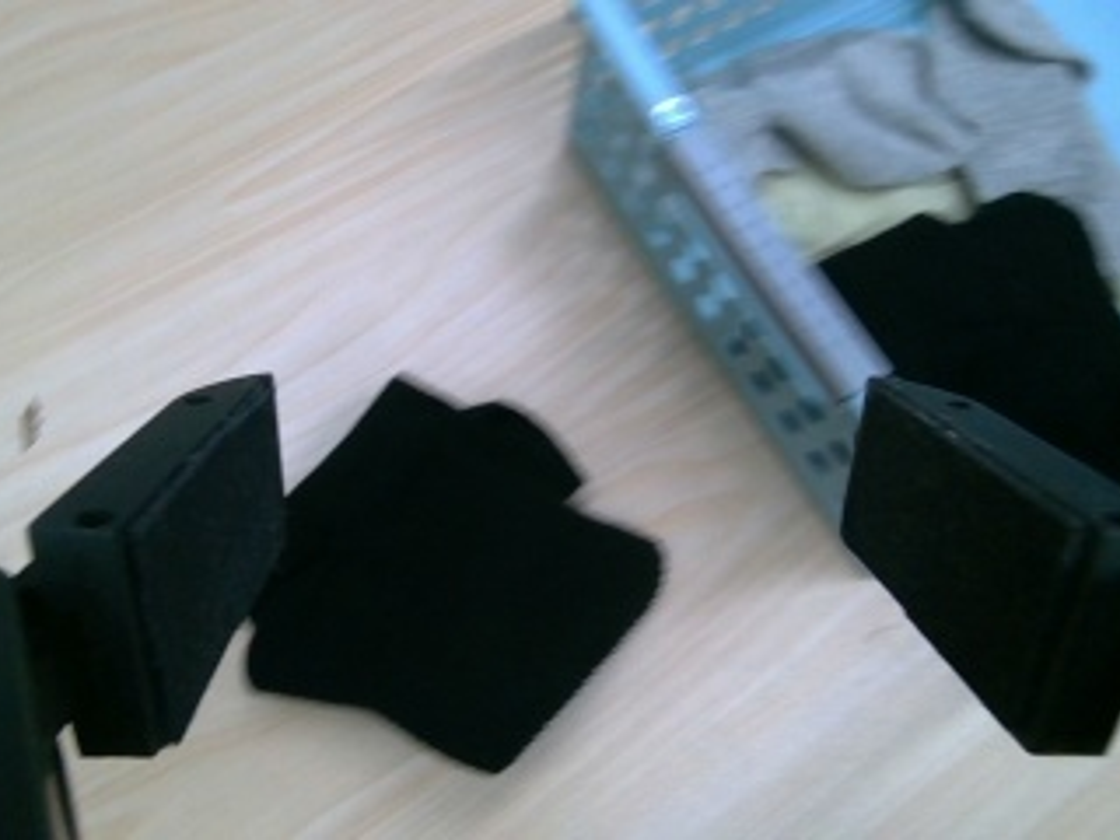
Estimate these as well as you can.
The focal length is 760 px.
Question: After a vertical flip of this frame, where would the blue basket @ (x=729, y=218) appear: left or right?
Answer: Right.

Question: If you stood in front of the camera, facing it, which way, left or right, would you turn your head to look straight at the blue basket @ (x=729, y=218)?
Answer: Left.

